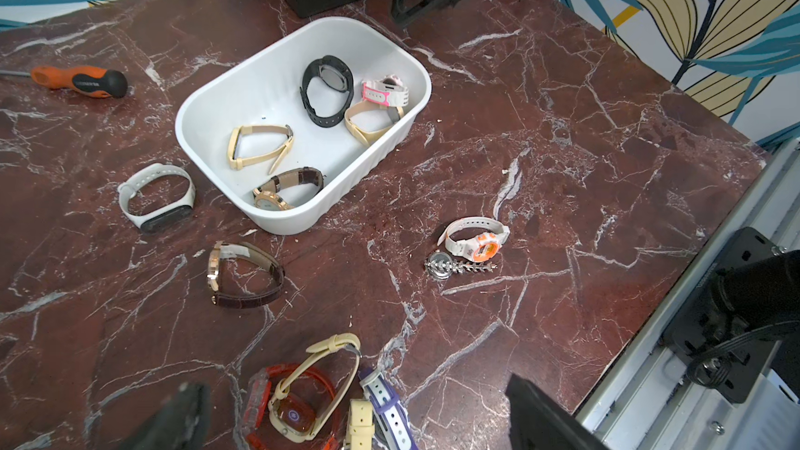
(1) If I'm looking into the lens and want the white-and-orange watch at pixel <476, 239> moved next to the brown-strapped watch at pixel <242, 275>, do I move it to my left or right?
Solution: Right.
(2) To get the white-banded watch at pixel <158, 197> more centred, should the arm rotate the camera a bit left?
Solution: Yes.
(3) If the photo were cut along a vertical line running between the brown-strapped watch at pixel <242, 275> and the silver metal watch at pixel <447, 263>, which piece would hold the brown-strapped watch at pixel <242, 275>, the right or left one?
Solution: Left.
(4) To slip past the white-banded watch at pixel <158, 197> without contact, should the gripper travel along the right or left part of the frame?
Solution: Right.
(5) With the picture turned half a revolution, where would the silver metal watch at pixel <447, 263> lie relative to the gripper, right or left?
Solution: Left.
